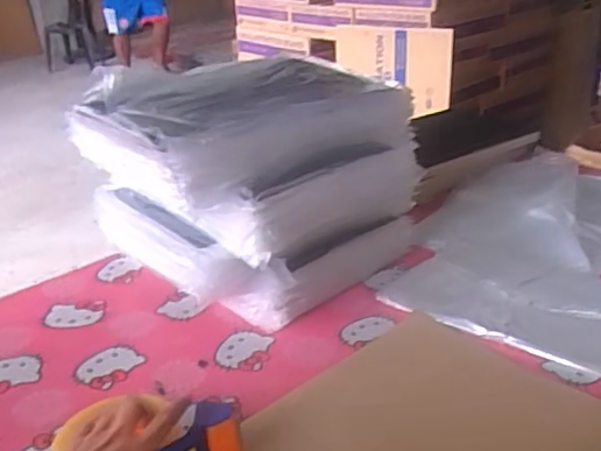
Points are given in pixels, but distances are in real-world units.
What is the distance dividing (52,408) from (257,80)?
0.549 metres

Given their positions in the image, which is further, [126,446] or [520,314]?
[520,314]

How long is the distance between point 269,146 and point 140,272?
0.346 meters

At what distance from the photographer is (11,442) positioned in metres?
0.745

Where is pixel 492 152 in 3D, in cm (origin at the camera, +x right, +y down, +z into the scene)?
(40.7, -15.4, 139.6)

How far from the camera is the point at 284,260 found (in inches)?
34.93

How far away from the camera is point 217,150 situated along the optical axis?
832 millimetres

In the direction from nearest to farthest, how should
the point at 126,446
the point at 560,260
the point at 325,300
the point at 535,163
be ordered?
the point at 126,446 → the point at 325,300 → the point at 560,260 → the point at 535,163

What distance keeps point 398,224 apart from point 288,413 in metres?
0.429

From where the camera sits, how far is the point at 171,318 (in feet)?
3.177

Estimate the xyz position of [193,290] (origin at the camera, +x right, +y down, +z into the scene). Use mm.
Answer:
(-139, 87, 891)

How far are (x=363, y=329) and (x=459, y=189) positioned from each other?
0.514 meters

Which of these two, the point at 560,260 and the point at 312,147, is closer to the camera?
the point at 312,147

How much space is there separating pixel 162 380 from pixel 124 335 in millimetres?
135

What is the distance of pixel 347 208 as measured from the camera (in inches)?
36.96

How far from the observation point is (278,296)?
35.42 inches

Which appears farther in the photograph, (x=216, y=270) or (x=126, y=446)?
(x=216, y=270)

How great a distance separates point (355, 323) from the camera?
910 mm

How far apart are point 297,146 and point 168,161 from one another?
18.0cm

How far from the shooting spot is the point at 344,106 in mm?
967

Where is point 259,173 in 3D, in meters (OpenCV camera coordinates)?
(-0.051, -0.066, 0.871)

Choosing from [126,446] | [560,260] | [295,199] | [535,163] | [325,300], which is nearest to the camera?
[126,446]

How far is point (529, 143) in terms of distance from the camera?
1426 mm
